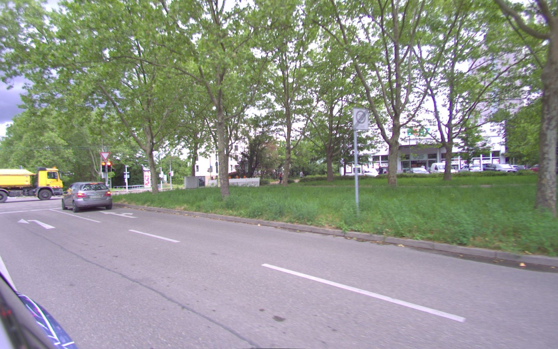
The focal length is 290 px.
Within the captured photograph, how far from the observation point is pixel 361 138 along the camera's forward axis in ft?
112

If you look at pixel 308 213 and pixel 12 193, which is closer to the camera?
pixel 308 213

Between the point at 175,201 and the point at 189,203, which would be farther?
the point at 175,201

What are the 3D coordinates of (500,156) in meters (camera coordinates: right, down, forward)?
(34.76, -2.50, 44.63)

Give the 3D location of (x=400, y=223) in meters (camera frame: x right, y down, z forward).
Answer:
(2.93, 1.14, 6.73)

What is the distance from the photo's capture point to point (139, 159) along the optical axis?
70600 mm

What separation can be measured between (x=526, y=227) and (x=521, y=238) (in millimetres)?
643

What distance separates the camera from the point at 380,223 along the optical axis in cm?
740

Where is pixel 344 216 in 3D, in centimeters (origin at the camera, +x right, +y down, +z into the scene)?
(201, 121, 835)

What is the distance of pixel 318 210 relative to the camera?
8.54 m

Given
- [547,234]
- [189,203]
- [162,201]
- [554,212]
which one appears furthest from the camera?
[162,201]

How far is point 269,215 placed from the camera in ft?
30.4

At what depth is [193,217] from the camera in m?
11.6

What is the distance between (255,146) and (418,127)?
62.6 feet

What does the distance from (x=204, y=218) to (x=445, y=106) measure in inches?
860

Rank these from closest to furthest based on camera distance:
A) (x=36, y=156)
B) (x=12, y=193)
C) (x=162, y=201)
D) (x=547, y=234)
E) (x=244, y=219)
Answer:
(x=547, y=234)
(x=244, y=219)
(x=162, y=201)
(x=12, y=193)
(x=36, y=156)

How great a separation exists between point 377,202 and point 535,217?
11.9 feet

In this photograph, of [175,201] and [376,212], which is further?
[175,201]

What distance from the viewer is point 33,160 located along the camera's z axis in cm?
5417

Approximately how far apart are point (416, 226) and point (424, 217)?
410 mm

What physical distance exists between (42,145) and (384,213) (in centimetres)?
6663

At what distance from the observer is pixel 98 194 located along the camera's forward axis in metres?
15.7

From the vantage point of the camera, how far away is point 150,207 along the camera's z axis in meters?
14.8
